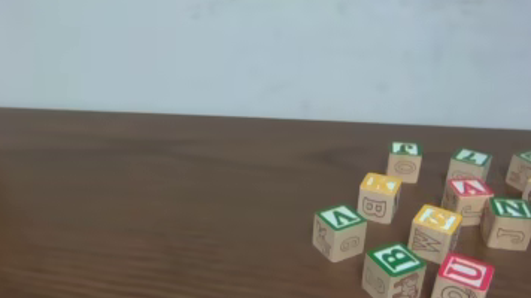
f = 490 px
Does the wooden block located at (337, 221) measure under 20 millimeters across?
No
If we moved the wooden cube located at (394, 267) instead of the camera, which way sideways would it need to go to be horizontally centred in the photo?
Left
With respect to the wooden cube located at (394, 267), does the wooden block located at (337, 221) appear down or up in the frame?
Up
